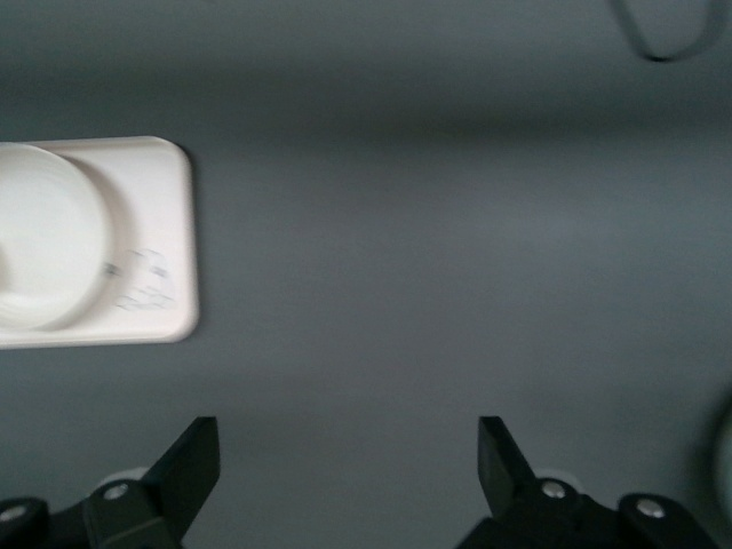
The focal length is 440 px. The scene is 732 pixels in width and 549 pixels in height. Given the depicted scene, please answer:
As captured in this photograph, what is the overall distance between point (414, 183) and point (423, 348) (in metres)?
0.18

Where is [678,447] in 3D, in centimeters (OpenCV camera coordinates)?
(35.0, 19.4, 49.5)

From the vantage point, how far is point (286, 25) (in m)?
0.49

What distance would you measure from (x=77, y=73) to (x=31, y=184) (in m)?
0.13

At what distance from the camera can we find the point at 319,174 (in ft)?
1.61

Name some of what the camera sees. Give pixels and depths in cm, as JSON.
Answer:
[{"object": "tray", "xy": [160, 229], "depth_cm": 48.9}, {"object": "plate", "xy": [47, 253], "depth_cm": 49.0}]

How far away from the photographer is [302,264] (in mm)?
493

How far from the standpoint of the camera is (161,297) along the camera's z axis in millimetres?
491

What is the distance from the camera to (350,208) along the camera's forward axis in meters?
0.49

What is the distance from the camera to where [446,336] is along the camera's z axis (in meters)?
0.49

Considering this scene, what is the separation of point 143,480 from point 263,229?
0.40 m

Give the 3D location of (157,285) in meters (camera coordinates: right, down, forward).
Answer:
(-0.236, 0.010, 0.491)

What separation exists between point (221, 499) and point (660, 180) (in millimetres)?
610

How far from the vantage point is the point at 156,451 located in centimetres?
49.9

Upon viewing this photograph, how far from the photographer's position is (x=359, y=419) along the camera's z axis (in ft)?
1.63
